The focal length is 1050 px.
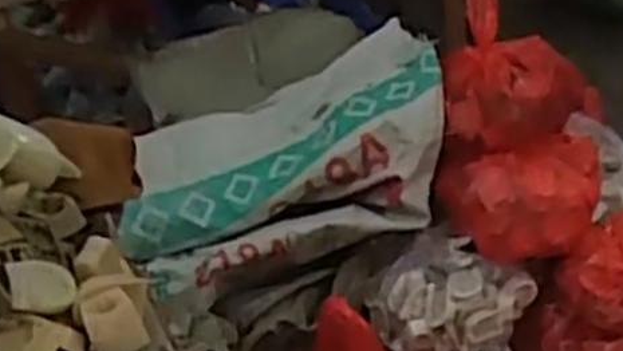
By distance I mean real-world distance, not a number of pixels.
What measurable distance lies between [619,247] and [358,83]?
1.343 ft

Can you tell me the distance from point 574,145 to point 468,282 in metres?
0.225

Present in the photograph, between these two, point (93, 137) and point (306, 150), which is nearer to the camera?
point (93, 137)

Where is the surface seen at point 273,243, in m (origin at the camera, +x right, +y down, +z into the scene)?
(-0.045, 0.082, 1.280)

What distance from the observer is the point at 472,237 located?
1.347 m

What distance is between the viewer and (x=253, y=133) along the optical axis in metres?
1.427

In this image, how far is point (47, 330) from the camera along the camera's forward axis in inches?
30.19

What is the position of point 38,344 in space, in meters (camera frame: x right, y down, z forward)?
(-0.193, 0.121, 0.758)

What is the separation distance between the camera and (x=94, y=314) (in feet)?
2.558

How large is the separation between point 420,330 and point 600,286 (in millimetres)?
232

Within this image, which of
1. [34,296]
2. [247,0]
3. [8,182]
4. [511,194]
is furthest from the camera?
[247,0]

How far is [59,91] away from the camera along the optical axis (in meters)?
2.494

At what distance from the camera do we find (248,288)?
1305 millimetres

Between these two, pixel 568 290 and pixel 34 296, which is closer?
pixel 34 296

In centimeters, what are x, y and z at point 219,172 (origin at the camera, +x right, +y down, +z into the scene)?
(-11.7, -0.3, 137.0)

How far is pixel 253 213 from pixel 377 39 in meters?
0.304

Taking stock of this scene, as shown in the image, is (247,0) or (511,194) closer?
(511,194)

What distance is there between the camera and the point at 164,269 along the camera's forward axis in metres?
1.287

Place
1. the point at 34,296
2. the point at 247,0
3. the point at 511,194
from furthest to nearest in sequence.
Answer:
1. the point at 247,0
2. the point at 511,194
3. the point at 34,296

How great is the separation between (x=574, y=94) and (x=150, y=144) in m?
0.567

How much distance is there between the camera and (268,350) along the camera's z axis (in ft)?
4.330

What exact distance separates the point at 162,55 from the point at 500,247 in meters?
0.512

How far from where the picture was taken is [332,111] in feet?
4.430
